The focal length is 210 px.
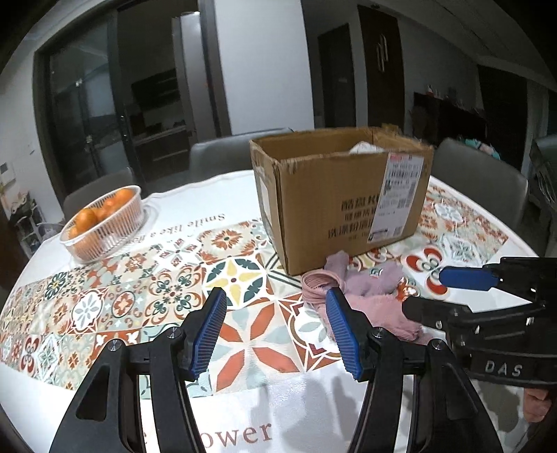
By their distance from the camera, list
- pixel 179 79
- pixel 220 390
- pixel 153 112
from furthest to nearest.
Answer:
pixel 153 112
pixel 179 79
pixel 220 390

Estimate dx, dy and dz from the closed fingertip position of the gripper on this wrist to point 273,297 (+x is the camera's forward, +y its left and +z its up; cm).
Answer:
(12.1, 0.3, -3.8)

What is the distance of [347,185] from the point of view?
212mm

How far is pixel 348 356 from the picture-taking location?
0.075 meters

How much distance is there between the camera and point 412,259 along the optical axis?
0.270 meters

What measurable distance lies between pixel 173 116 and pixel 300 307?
3.562 meters

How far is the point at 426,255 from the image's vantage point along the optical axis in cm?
27.0

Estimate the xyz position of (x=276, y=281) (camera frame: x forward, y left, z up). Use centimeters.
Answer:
(27.3, -0.1, -5.7)

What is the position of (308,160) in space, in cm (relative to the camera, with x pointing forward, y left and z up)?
(18.6, -3.0, 7.0)

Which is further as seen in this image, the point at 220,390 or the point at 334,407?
the point at 220,390

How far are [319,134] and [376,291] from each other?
0.822ft

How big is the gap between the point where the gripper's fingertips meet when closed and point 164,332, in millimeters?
73

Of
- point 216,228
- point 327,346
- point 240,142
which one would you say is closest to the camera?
point 327,346

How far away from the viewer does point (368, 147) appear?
1.001 ft

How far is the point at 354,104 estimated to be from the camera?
2.334m

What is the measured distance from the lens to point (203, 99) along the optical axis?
1.193 meters

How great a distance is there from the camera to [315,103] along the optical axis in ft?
10.149

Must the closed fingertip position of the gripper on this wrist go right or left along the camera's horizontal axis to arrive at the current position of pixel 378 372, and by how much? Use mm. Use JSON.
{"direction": "right", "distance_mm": 35}

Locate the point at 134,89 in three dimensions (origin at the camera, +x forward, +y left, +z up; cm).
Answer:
(218.6, 221.9, 230.9)

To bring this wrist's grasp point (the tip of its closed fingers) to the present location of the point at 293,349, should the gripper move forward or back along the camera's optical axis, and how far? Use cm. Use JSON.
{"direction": "forward", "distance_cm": 6.4}

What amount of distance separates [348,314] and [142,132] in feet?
12.436

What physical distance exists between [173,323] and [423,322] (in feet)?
0.844

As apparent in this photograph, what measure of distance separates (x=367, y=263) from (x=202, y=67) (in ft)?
5.021

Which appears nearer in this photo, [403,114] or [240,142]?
[240,142]

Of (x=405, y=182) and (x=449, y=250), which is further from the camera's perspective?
(x=449, y=250)

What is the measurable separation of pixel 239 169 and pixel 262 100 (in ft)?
2.847

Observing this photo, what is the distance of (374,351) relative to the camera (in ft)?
0.226
